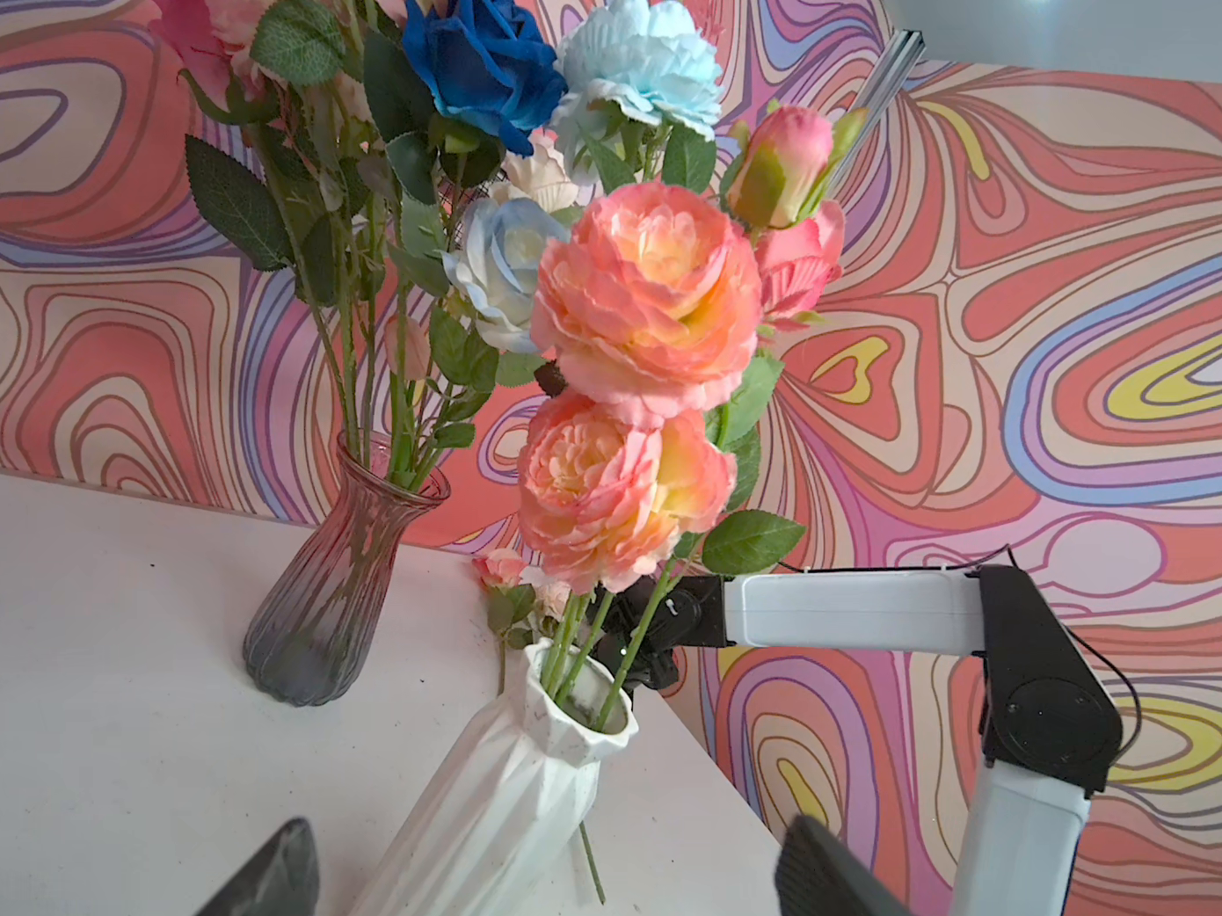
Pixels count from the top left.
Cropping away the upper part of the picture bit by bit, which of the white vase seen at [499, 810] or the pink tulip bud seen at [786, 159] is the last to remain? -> the white vase
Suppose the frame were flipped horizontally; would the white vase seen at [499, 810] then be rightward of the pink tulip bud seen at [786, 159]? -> yes
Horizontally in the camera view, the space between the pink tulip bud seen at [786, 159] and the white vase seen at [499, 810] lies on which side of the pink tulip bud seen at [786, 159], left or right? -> left
